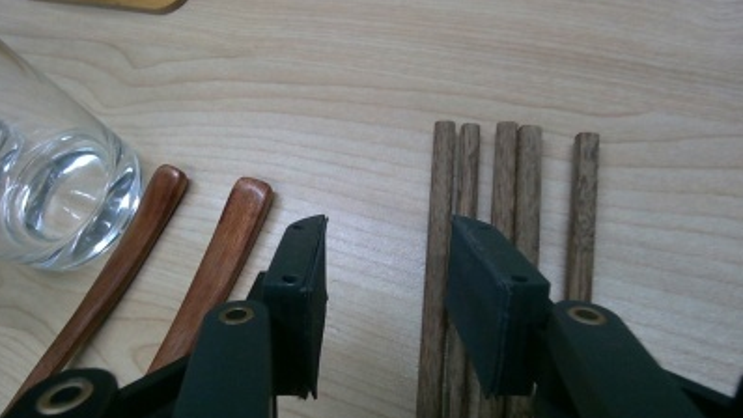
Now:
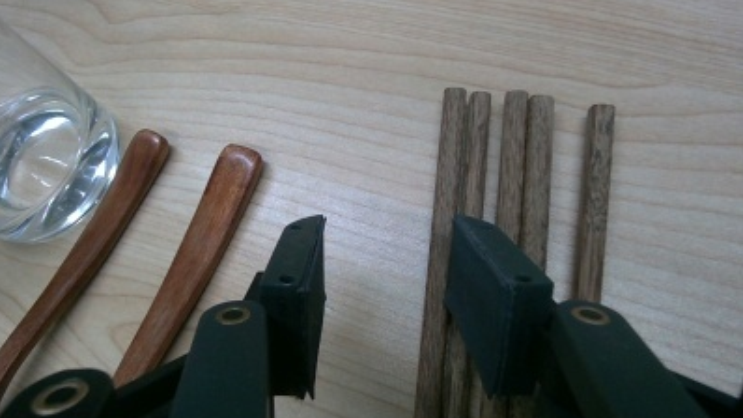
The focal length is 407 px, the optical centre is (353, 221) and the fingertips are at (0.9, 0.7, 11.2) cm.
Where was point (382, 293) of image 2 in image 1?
[384, 314]
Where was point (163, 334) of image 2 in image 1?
[181, 355]
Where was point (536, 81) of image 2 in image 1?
[526, 111]
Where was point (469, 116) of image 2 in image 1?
[459, 146]
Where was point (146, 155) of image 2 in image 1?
[166, 188]
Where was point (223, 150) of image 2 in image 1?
[236, 182]
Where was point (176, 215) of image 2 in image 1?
[193, 243]
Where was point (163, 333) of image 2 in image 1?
[181, 353]
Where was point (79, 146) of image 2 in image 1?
[106, 181]
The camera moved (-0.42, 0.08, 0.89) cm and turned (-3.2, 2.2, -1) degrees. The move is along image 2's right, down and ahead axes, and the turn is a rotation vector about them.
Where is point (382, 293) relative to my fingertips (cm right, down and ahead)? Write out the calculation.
Same point in image 1: (384, 314)
Lens distortion: small
Without the rotation = (384, 314) rotated by (3.2, -2.2, 1) degrees = (367, 291)
Shift in x = 367 - 382 = -15 px
Pixels from centre = 367 - 353 = 14 px
Depth = (focal length · move right - pixels from centre · move ahead) / shift = (407 · (-0.42) - 14 · 0.89) / (-15) = (-170.94 - 12.46) / (-15) = -183.4 / (-15) = 12.2 cm
Right of the camera = (x - centre x) · depth / focal length = (382 - 353) · 12.2 / 407 = 0.9 cm
Down from the camera = (y - centre y) · depth / focal length = (293 - 221) · 12.2 / 407 = 2.2 cm
Offset = (right, down, depth) - fingertips = (0.9, 2.2, 12.2) - (0.9, 0.7, 11.2) = (0.0, 1.5, 1.0) cm
Between the fingers? maybe
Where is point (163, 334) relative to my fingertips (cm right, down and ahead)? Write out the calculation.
Same point in image 1: (181, 355)
Lens distortion: small
Without the rotation = (181, 355) rotated by (3.2, -2.2, 1) degrees = (163, 329)
Shift in y = 329 - 334 = -5 px, too small to triangulate
Depth by eye ≈ 12.4 cm
Right of the camera = (x - centre x) · depth / focal length = (163 - 353) · 12.4 / 407 = -5.8 cm
Down from the camera = (y - centre y) · depth / focal length = (334 - 221) · 12.4 / 407 = 3.4 cm
Offset = (right, down, depth) - fingertips = (-5.8, 3.4, 12.4) - (0.9, 0.7, 11.2) = (-6.7, 2.7, 1.2) cm
Between the fingers? no
